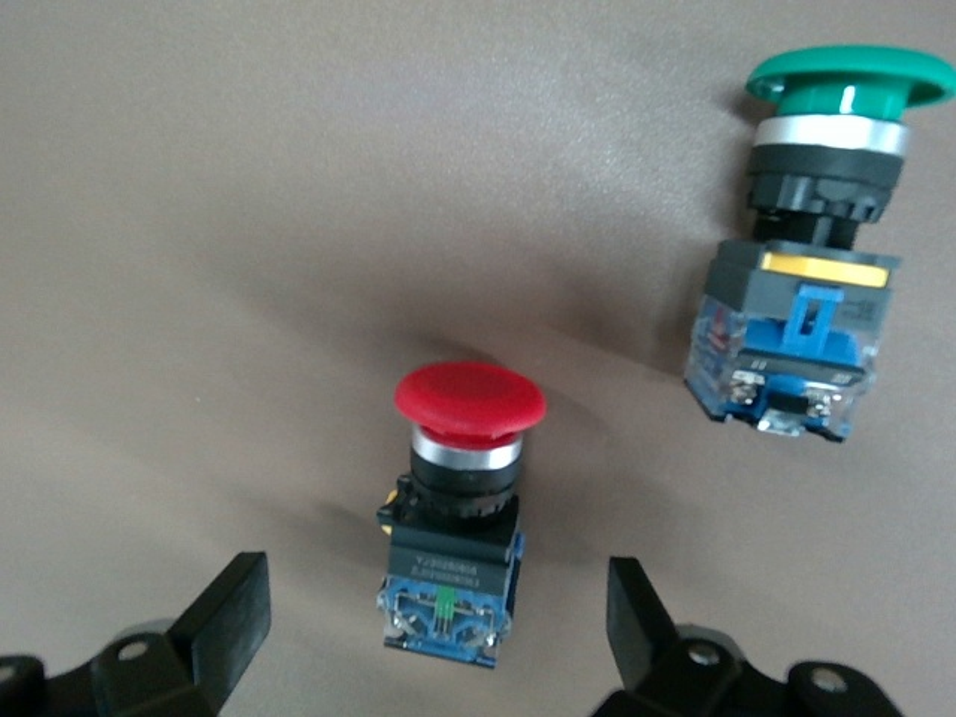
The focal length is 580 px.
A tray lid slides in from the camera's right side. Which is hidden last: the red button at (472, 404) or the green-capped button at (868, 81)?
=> the red button
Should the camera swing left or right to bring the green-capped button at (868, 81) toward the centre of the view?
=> right
